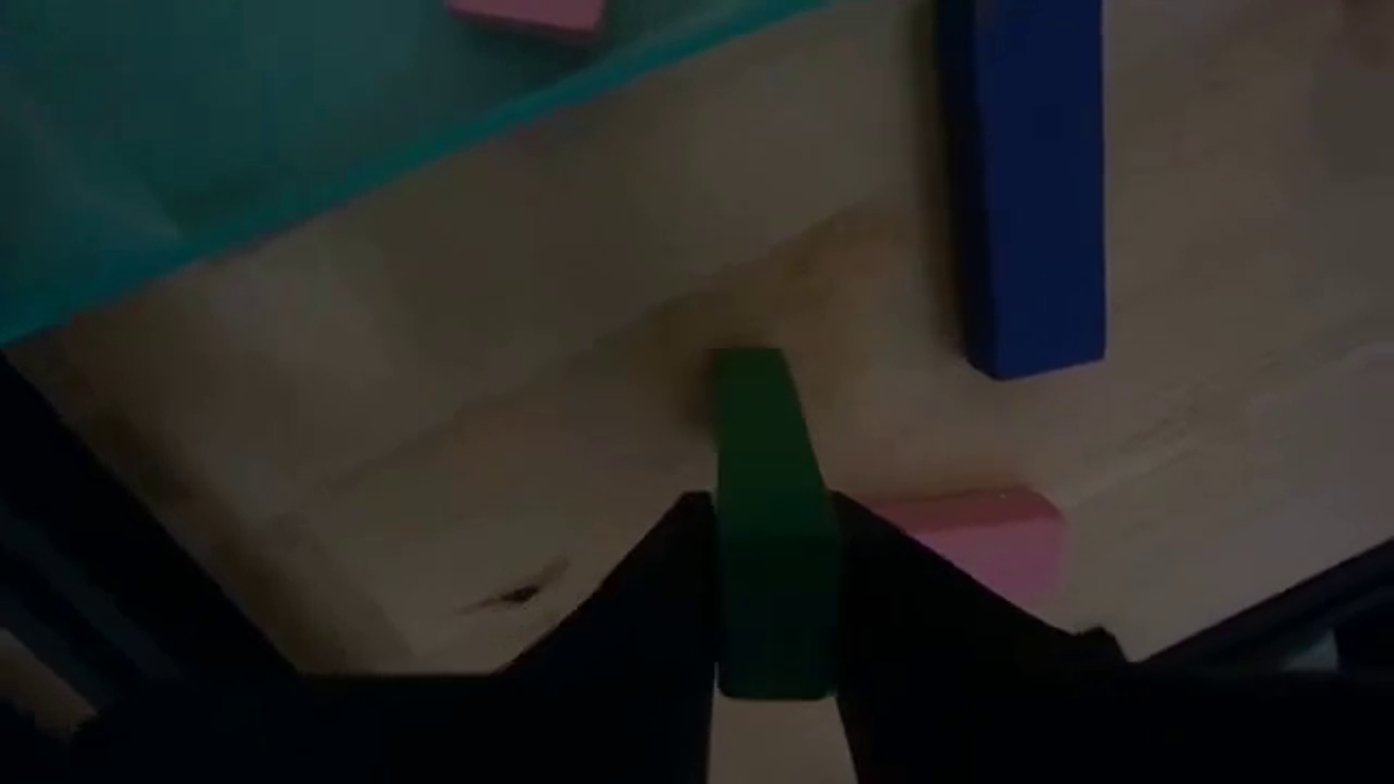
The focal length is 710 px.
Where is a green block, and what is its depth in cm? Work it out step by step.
Location: (765, 510)
Edge pixels: (716, 526), (840, 523)
Size in the image = √((840 - 716)² + (526 - 523)²) = 124 px
Real size ≈ 1.5 cm
Distance = focal length × real size / size in the image = 710 × 1.5 / 124 = 8.6 cm
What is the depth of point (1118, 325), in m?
0.16
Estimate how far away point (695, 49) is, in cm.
12.7
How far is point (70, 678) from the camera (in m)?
0.14
